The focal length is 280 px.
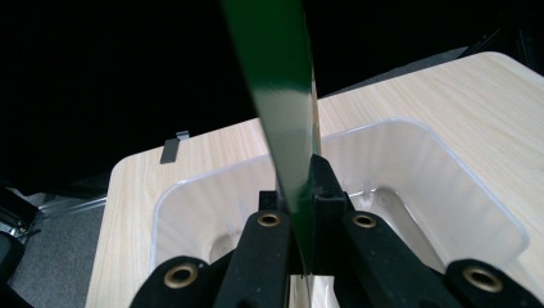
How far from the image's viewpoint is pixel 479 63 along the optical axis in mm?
410

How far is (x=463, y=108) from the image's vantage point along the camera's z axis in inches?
14.10

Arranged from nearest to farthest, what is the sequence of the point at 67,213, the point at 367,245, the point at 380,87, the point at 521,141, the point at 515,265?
the point at 367,245 < the point at 515,265 < the point at 521,141 < the point at 380,87 < the point at 67,213

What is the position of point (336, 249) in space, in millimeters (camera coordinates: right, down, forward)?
(18, 26, 77)

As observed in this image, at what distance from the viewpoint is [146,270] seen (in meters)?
0.289

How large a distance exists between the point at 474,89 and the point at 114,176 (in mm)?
508

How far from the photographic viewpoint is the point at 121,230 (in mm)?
326

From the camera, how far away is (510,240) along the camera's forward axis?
0.177m

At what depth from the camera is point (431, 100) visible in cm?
37.6

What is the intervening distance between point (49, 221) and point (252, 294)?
1.467 metres

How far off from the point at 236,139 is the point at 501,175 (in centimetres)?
31.1

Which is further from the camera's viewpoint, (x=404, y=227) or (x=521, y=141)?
(x=521, y=141)

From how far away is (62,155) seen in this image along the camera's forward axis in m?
0.936

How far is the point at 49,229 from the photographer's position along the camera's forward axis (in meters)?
1.133

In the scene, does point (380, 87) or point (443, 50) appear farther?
point (443, 50)

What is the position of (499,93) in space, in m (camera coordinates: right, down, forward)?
(0.302, -0.082, 0.365)

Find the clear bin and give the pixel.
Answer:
(449,186)

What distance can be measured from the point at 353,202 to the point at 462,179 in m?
0.110

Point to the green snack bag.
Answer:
(279,96)
